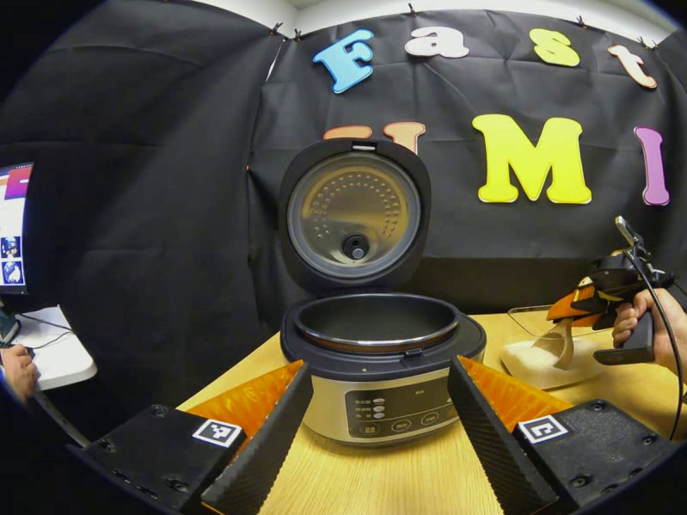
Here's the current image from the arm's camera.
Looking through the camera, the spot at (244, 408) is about 9 centimeters away.
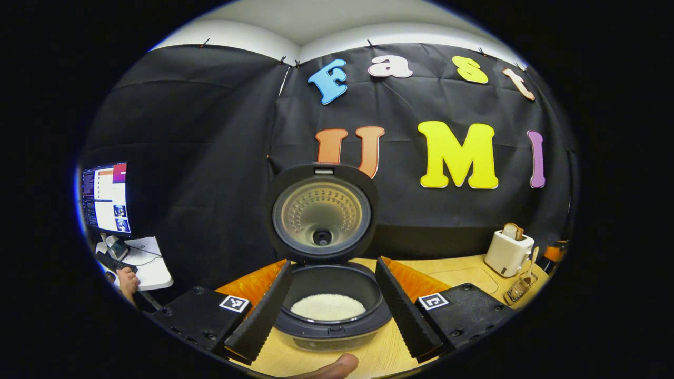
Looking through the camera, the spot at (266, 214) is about 28 centimeters away.
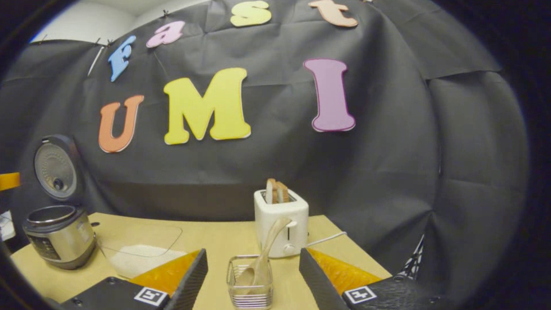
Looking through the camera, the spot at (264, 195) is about 55 centimeters away.
